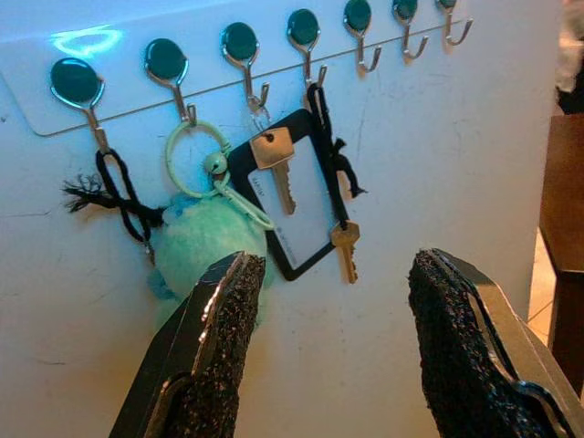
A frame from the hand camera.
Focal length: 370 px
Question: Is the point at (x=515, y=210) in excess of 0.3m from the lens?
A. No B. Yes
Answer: B.

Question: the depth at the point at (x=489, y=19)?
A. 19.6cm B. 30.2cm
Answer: B.

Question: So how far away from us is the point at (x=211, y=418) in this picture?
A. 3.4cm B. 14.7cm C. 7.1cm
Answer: C.

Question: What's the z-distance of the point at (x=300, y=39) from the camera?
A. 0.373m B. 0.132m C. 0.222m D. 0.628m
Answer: C.

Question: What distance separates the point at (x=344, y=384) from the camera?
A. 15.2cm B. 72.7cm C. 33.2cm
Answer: C.

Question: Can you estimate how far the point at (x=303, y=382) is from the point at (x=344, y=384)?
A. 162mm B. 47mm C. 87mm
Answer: B.

